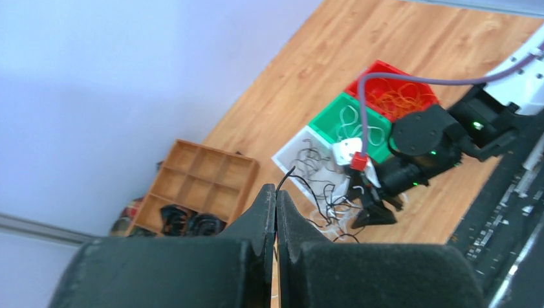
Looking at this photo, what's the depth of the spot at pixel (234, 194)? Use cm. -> 74.9
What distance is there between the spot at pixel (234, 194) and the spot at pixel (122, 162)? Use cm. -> 31.7
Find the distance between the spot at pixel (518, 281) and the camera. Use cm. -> 45.1
